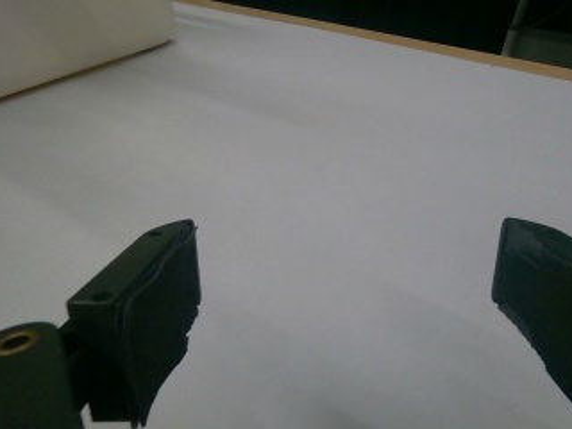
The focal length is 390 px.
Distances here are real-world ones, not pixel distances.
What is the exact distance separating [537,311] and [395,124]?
0.223 m

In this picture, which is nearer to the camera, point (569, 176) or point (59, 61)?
point (569, 176)

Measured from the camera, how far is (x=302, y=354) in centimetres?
14.6

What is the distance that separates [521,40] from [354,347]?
5.419ft

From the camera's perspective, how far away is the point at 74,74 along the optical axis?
0.366 meters

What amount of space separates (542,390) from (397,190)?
0.121 metres

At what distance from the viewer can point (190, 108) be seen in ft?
1.013

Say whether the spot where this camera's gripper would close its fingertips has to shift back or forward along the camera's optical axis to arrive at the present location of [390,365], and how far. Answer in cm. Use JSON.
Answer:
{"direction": "forward", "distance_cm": 3.0}

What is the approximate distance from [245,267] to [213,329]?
0.034 m

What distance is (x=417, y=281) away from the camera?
17.1 cm

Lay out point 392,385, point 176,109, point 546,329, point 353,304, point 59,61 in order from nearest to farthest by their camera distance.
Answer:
point 546,329, point 392,385, point 353,304, point 176,109, point 59,61

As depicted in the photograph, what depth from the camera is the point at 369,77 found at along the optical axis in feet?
1.144

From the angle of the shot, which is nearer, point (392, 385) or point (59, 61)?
point (392, 385)

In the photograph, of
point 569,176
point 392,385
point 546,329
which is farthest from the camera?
point 569,176

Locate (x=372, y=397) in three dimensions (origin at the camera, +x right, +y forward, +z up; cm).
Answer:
(3.0, 13.3, -6.4)

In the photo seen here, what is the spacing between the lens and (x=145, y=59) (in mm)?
393

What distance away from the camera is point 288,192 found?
0.223 meters

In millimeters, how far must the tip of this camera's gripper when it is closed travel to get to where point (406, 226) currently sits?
98

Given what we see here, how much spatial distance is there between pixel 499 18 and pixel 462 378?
1636 millimetres

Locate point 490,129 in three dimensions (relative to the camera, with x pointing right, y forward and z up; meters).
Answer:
(0.149, 0.272, 0.062)

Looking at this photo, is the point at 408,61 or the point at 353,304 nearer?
the point at 353,304

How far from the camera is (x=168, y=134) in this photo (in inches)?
10.90

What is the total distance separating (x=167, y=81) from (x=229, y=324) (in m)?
0.265

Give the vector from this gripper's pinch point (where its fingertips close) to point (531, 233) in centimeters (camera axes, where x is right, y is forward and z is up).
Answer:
(3.6, -3.1, 0.2)

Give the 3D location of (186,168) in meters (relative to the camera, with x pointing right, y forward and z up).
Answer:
(-0.060, 0.244, 0.028)

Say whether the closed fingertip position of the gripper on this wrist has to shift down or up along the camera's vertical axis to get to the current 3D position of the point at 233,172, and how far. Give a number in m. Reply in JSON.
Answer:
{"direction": "up", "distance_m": 0.032}

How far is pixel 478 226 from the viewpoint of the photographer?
197 mm
